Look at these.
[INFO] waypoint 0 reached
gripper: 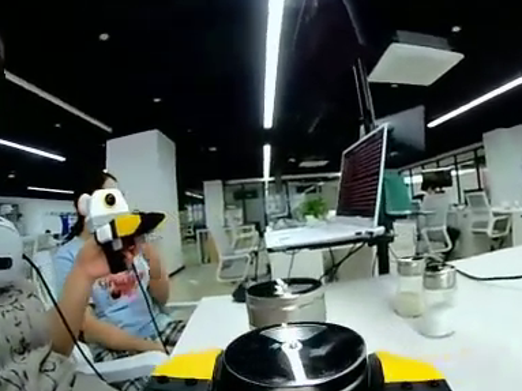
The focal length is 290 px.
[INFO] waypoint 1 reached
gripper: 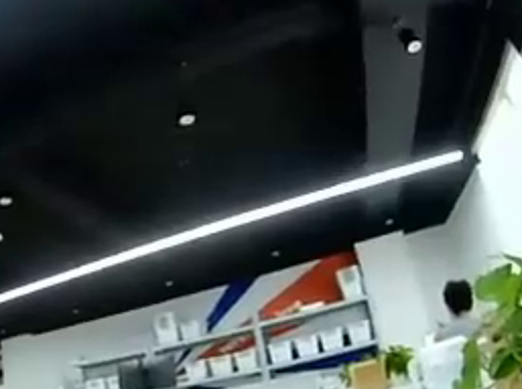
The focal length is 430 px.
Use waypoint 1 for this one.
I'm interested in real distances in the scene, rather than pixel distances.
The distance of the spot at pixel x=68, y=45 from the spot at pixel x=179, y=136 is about 122.7cm.
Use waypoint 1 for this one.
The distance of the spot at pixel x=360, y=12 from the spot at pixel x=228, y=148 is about 164.9cm.
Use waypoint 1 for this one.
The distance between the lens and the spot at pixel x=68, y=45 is 218.0cm.
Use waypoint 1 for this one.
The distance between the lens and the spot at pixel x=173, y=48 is 249.1cm.
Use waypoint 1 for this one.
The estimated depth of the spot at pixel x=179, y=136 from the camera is 324.0cm.
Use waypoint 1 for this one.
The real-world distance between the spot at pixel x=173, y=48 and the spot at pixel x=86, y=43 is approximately 52.6cm.
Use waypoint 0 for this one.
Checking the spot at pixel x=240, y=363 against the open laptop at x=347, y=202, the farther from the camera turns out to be the open laptop at x=347, y=202.
